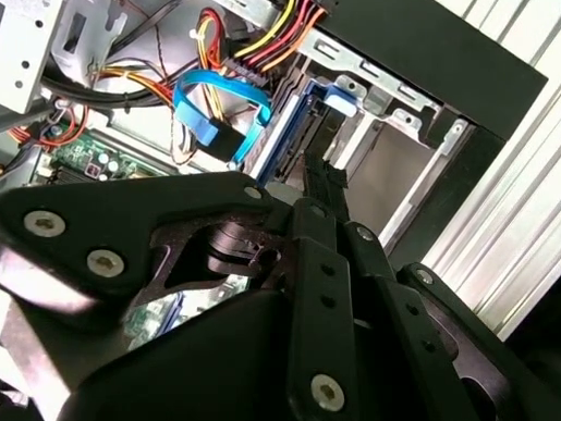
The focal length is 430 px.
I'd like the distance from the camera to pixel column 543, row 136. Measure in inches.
Roughly 15.9in
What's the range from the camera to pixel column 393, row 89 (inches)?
Roughly 8.2in
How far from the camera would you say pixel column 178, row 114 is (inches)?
Roughly 7.3in
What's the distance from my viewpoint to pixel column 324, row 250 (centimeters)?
Roughly 10.1cm
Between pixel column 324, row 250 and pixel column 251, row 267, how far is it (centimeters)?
Roughly 2.3cm
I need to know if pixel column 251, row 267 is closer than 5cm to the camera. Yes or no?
No
